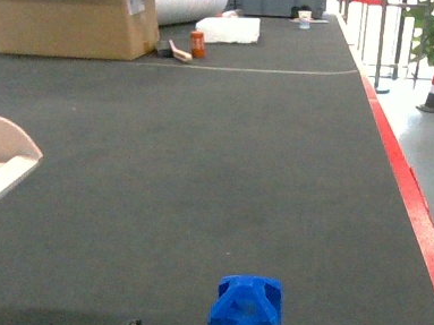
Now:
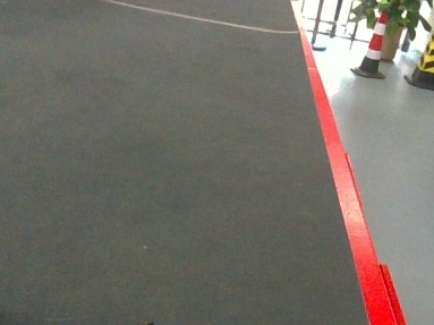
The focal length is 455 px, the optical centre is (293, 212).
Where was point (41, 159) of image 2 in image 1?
[138, 191]
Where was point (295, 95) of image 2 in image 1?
[358, 124]
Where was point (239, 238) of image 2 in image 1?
[312, 243]
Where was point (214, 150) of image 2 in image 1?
[285, 174]
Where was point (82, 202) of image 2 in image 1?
[173, 221]
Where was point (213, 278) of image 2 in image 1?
[290, 275]
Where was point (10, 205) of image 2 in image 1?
[116, 227]
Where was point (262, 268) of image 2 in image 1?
[334, 266]
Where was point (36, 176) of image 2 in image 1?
[135, 204]
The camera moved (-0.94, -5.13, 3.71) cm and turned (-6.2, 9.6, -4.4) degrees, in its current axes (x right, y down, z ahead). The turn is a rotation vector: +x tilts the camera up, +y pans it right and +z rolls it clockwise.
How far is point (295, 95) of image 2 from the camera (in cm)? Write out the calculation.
In image 1: (358, 124)
Lens distortion: small
Without the rotation = (358, 124) rotated by (6.2, -9.6, 4.4) degrees = (291, 75)
Disparity in y = 75 − 95 = -20 px
Pixels from centre = 75 − 212 = -137 px
Depth = (focal length × move down − pixels from centre × move ahead) / disparity = (455 × (-5.13) − (-137) × 3.71) / (-20) = (-2334.15 − (-508.27)) / (-20) = -1825.88 / (-20) = 91.3 cm
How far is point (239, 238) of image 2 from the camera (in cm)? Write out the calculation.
In image 1: (312, 243)
Lens distortion: small
Without the rotation = (312, 243) rotated by (6.2, -9.6, 4.4) degrees = (235, 192)
Disparity in y = 192 − 238 = -46 px
Pixels from centre = 192 − 212 = -20 px
Depth = (focal length × move down − pixels from centre × move ahead) / disparity = (455 × (-5.13) − (-20) × 3.71) / (-46) = (-2334.15 − (-74.2)) / (-46) = -2259.95 / (-46) = 49.1 cm
